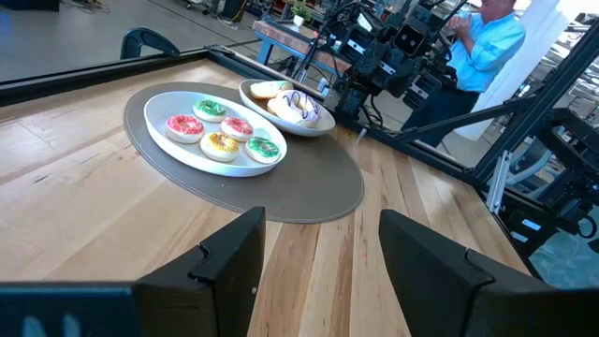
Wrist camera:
[INFO] the pink-and-white donut @ (x=183, y=125) left/right of gripper: left
[INFO] the plate @ (x=171, y=103) sideways correction: left: 20.5 centimeters
[INFO] left or right the green donut @ (x=207, y=106): left
[INFO] fingertip plane to the green donut @ (x=207, y=106): 38.5 centimeters
